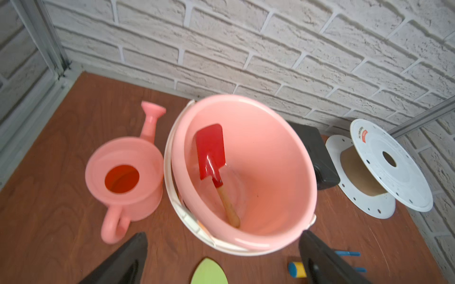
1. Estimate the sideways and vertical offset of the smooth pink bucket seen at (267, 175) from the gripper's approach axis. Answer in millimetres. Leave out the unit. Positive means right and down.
(89, 108)
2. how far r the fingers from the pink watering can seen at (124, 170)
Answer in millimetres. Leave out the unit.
200
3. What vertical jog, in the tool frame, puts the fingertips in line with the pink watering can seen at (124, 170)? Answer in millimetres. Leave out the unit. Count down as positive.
45
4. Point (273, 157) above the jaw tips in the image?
yes
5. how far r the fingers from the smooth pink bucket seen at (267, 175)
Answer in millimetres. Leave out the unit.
247
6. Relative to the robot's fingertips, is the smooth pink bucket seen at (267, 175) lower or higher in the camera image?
higher
